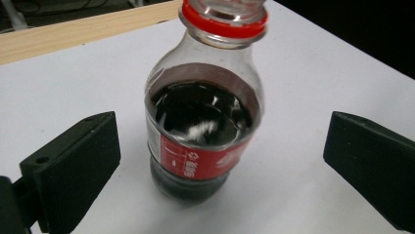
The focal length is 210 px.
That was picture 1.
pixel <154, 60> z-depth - 27.5 cm
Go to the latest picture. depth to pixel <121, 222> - 15.7 cm
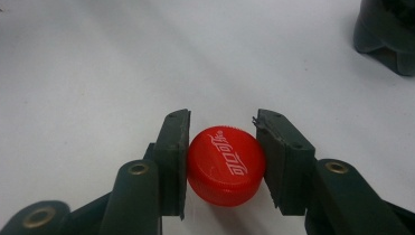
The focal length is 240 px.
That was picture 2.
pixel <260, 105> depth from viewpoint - 13.4 cm
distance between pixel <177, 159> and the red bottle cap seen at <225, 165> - 1.5 cm
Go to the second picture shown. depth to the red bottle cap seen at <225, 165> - 7.3 cm
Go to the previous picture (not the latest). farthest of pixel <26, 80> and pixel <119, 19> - pixel <119, 19>
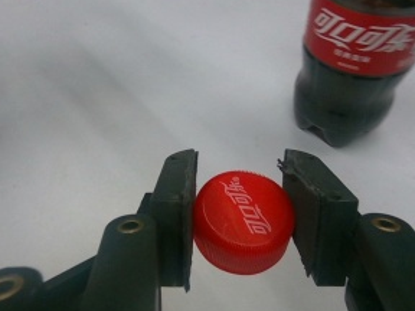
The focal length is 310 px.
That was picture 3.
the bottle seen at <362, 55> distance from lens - 15.1 cm
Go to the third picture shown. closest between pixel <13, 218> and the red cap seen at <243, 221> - the red cap seen at <243, 221>
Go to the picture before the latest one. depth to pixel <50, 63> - 15.8 cm
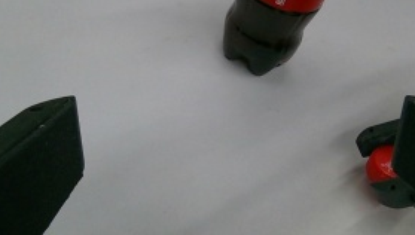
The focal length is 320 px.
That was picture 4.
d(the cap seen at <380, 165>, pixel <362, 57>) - 14.9 cm
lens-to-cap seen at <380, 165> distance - 19.5 cm
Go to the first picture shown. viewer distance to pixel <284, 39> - 36.4 cm
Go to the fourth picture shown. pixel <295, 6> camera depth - 20.4 cm
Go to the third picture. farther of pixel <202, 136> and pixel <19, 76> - pixel <19, 76>
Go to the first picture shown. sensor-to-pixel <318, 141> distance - 23.6 cm
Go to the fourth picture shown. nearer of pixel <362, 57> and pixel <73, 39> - pixel <73, 39>
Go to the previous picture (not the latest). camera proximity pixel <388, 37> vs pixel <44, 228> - pixel <388, 37>
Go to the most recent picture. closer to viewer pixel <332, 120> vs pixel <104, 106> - pixel <104, 106>
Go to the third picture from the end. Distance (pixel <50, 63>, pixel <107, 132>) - 7.2 cm
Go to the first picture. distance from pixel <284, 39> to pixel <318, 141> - 20.6 cm
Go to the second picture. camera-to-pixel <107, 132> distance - 13.2 cm
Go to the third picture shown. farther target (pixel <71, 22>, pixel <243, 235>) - pixel <71, 22>
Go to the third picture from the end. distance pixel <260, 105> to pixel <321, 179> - 7.6 cm
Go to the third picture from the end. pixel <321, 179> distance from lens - 6.2 cm
